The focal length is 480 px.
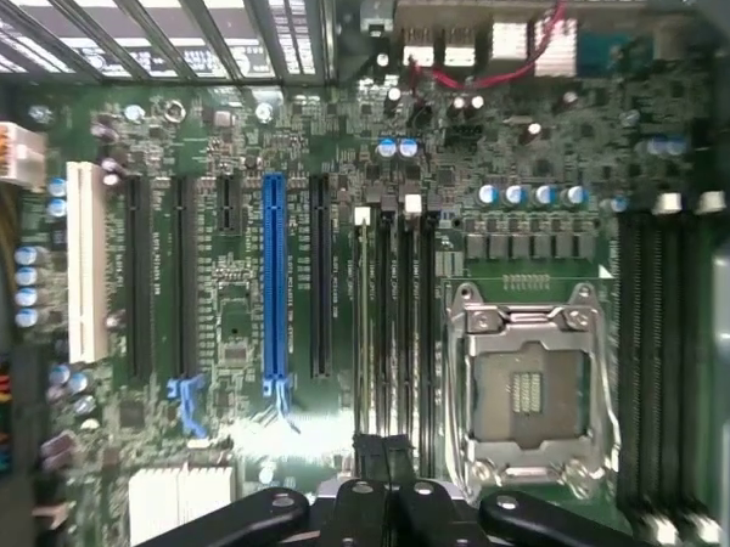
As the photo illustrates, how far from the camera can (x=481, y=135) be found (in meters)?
0.216

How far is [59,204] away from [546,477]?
0.252 m

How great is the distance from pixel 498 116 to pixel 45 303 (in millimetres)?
223

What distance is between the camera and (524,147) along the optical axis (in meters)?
0.223

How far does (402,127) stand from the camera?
220 mm

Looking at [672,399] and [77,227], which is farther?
[672,399]

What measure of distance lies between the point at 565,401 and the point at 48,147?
26.4 centimetres

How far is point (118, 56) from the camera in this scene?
18.9 centimetres

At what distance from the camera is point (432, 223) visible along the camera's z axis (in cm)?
21.0

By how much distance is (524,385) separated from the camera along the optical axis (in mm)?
222

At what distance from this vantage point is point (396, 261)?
0.220 m

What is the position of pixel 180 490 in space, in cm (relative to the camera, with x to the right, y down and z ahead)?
(-8.2, 9.7, 21.1)

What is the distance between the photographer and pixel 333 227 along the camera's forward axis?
8.60 inches

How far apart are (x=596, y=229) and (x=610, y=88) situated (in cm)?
6.7

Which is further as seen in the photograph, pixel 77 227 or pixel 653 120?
pixel 653 120

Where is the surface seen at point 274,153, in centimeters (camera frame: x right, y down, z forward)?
(-4.1, -5.5, 21.7)

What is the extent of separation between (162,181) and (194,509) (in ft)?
0.486

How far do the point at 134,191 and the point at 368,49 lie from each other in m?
0.120

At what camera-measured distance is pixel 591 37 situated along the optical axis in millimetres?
208

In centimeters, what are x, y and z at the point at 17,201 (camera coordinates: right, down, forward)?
(-15.4, -3.2, 20.8)
